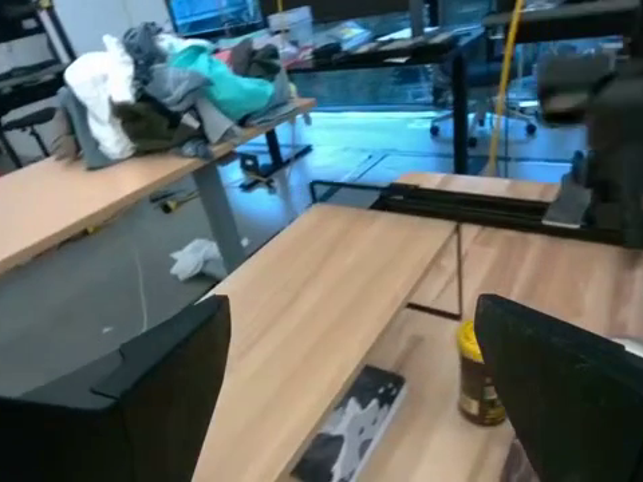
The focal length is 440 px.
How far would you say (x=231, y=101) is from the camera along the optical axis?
3.992 ft

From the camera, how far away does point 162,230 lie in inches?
99.64

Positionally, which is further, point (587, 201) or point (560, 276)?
point (587, 201)

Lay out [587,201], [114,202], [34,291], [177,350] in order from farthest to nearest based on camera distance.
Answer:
[34,291], [114,202], [587,201], [177,350]

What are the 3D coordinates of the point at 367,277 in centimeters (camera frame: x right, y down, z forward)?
(4.6, 3.7, 44.0)

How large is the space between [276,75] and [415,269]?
3.568ft

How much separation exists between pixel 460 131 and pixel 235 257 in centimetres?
128.0

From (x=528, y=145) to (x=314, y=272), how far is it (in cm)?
261.2

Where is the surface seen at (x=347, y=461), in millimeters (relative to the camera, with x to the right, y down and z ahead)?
(25, 216, 421)

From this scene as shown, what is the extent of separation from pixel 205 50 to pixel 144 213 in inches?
72.30

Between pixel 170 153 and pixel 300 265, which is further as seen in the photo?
pixel 170 153

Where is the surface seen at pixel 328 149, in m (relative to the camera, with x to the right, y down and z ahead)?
(0.049, -0.670, 3.187)

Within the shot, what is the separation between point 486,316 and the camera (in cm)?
10.2

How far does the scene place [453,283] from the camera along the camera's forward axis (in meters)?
0.636

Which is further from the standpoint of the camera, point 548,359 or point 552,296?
point 552,296

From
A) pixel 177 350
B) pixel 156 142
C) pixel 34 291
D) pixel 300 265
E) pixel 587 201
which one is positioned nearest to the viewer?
pixel 177 350

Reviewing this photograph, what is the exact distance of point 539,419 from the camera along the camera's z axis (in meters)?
0.082

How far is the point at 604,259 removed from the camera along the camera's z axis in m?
0.627

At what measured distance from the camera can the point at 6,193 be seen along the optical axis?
1215 mm

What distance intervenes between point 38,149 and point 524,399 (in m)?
3.301

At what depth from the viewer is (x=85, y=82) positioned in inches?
47.30

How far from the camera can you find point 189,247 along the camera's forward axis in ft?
7.070

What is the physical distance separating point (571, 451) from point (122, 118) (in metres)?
1.299
